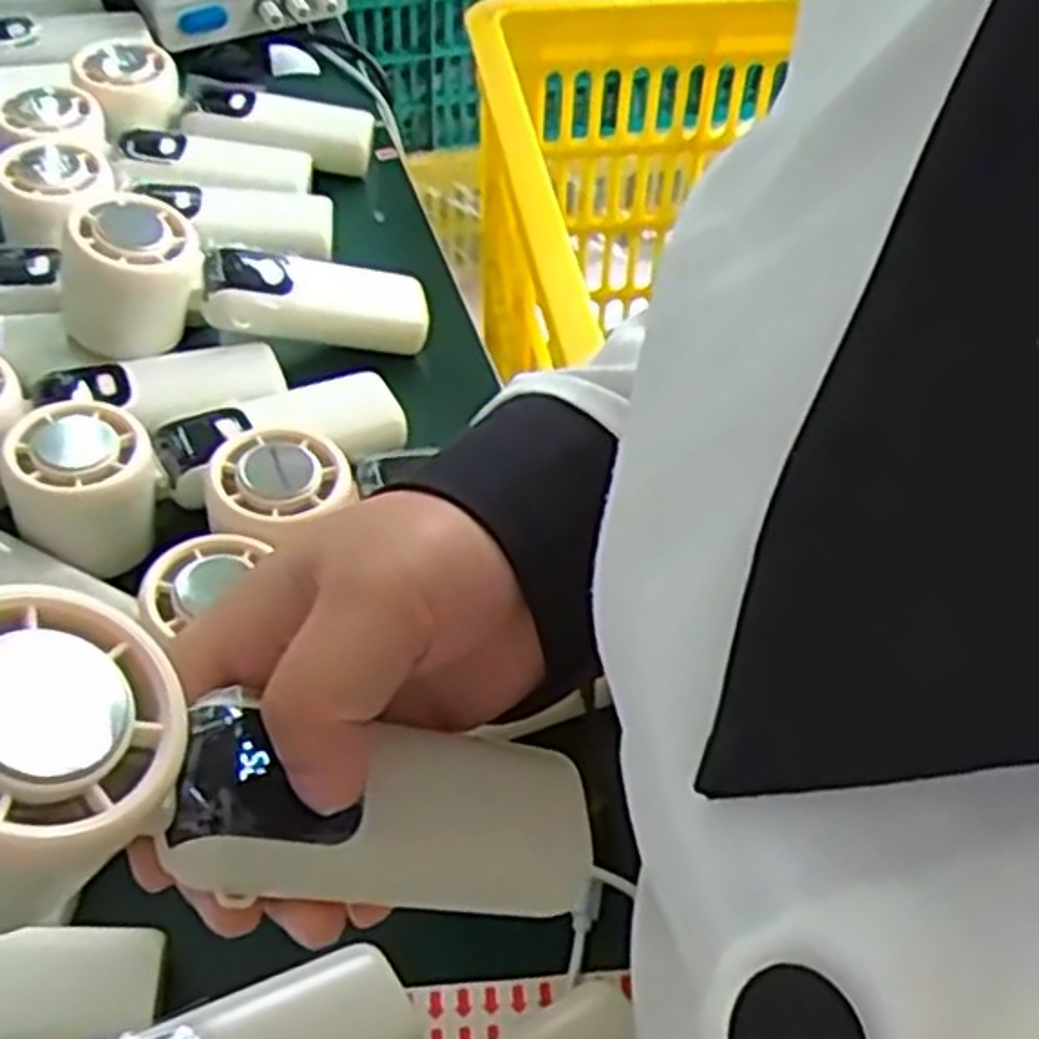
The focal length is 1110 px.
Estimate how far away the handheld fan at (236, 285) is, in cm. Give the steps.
Opposite edges: (59, 290), (425, 290)
Real size ~ 17.3 cm
Apparent size = 425 - 59 = 366 px
Distance from the camera = focal length * real size / apparent size = 1110 * 17.3 / 366 = 52.5 cm
